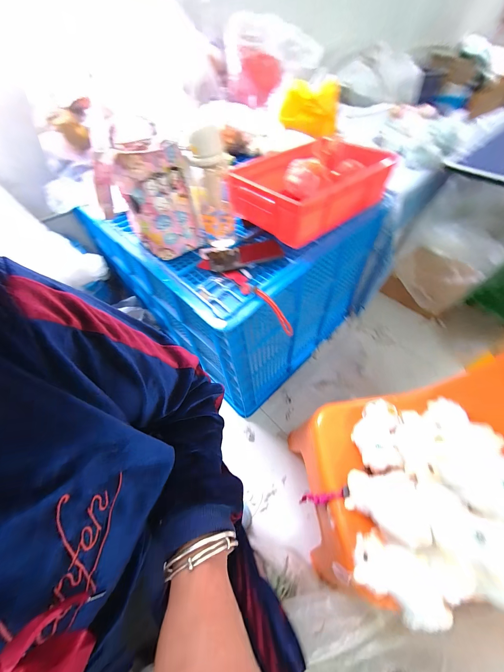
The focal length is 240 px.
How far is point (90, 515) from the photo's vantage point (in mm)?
177

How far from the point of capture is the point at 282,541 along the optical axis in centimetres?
64.1

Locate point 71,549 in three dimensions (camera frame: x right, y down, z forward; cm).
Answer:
(-12.5, 14.7, 16.3)

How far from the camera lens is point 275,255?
1.790 ft

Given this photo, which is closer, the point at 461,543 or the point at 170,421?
the point at 170,421

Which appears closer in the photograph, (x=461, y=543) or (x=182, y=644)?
(x=182, y=644)

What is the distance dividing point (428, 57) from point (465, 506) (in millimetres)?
2744

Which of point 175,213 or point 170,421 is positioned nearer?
point 170,421

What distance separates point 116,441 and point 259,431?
2.271ft

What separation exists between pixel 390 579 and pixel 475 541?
0.422 ft

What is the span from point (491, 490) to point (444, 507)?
6.7 centimetres

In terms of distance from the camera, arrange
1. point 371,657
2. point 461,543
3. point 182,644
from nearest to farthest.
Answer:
point 182,644 < point 461,543 < point 371,657

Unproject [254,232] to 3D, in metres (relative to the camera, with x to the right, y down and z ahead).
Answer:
(0.005, -0.267, 0.612)

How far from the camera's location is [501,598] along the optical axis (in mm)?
329

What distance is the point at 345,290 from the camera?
82.0 cm

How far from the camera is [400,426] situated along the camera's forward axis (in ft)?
1.462

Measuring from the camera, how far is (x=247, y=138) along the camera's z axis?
82.8 centimetres

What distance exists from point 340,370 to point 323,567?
58.7cm

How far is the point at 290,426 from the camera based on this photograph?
32.93 inches

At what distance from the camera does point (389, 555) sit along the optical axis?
1.165ft

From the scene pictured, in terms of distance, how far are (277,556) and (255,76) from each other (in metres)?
1.545

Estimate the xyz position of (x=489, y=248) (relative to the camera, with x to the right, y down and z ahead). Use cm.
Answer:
(76.6, -28.3, 76.0)

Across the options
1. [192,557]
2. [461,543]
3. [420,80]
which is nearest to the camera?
[192,557]
